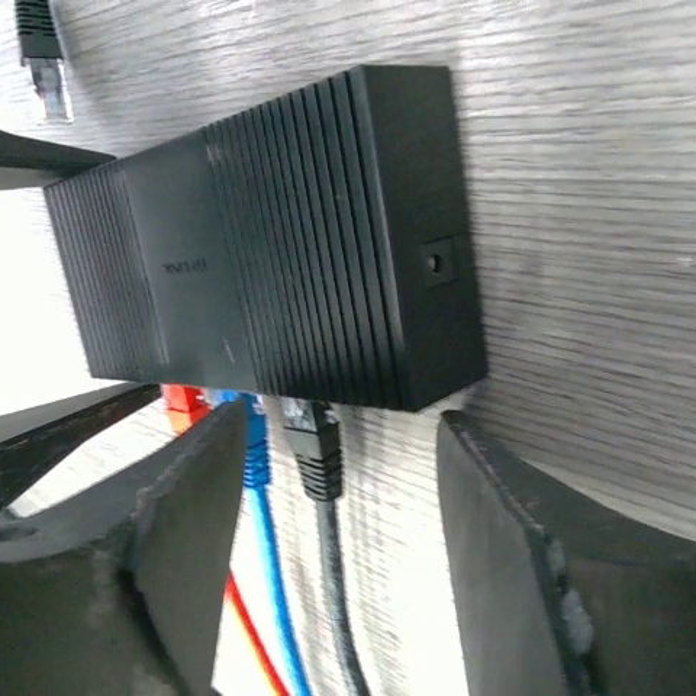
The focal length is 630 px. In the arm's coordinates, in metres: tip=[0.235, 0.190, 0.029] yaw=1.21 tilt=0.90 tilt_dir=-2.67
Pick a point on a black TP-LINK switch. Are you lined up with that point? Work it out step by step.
Black TP-LINK switch: at (266, 250)
Going straight down, the gripper lands at: (389, 397)
Gap right in the picture ≈ -0.014 m
Gap up in the picture ≈ 0.041 m
Picture right, in the arm's axes = (cos(yaw), sin(yaw)) = (cos(1.21), sin(1.21)) = (0.353, 0.936)
Picture up, in the arm's axes = (-sin(yaw), cos(yaw)) = (-0.936, 0.353)
Move = gap right × picture right + gap up × picture up = -0.014 × (0.353, 0.936) + 0.041 × (-0.936, 0.353) = (-0.043, 0.001) m
Goal = tip + move = (0.235, 0.190) + (-0.043, 0.001) = (0.192, 0.191) m
Distance to move = √((-0.043)² + 0.001²) = 0.043 m
Lined up (within 0.02 m)? 0.043 ≥ 0.02, so no
